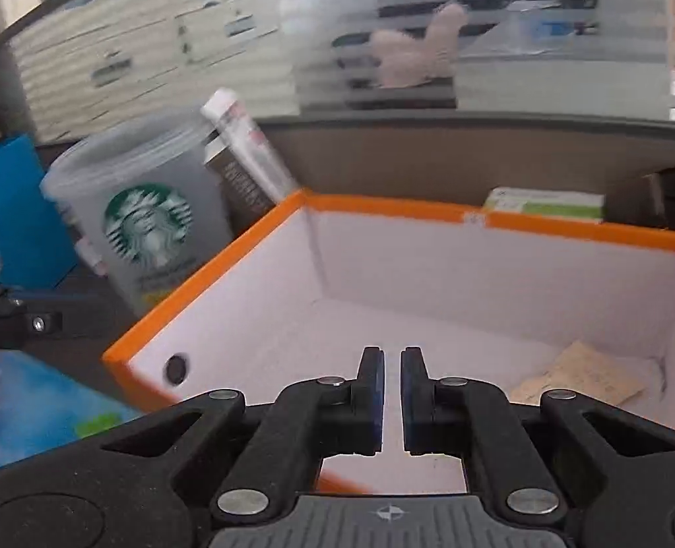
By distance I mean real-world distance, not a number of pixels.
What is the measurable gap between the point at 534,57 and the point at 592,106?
5.9 cm

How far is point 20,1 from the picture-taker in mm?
683

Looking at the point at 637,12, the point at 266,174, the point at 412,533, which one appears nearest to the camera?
the point at 412,533

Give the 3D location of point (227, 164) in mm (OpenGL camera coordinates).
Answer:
(-92, 89, -393)

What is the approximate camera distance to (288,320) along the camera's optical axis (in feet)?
1.331

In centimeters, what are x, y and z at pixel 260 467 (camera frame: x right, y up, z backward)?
(-1.2, -2.8, -6.8)

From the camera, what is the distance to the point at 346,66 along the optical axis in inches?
16.13

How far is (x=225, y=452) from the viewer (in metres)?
0.080

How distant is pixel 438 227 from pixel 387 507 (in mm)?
282

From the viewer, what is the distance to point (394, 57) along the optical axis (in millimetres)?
384

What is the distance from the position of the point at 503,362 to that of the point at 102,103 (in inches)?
23.99

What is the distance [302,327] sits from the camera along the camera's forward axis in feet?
1.350

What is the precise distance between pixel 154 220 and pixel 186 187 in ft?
0.120

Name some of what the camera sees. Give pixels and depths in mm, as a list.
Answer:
- tan packet [586,376]: 275 mm

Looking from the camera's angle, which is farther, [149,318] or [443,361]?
[443,361]

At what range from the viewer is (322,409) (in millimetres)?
95

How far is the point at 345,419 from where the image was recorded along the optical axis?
9.5 centimetres

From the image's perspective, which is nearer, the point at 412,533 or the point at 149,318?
the point at 412,533
